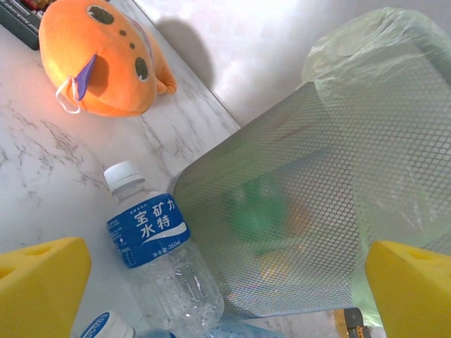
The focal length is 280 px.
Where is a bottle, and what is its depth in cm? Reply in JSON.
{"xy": [173, 285], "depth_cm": 22.6}
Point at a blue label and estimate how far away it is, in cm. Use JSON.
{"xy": [152, 228], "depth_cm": 22.5}
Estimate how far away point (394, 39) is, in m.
0.186
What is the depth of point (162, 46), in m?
0.488
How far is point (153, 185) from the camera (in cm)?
32.8
